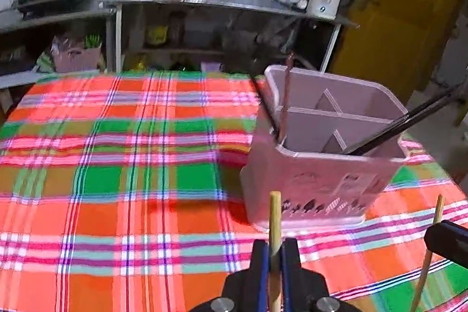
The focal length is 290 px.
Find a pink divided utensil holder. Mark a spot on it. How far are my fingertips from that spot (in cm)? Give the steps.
Where the fingertips would meet: at (272, 248), depth ≈ 13.1 cm
Pink divided utensil holder: at (325, 187), depth ≈ 27.5 cm
Forward = object depth − fingertip depth = 27.5 − 13.1 = 14.4 cm
Right of the fingertips ≈ 5.1 cm
Down from the fingertips ≈ -2.0 cm
Distance = √(forward² + right² + down²) = √(14.4² + 5.1² + (-2.0)²) = 15.4 cm
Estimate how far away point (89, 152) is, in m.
0.308
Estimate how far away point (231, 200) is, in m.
0.317
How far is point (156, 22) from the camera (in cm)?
123.0
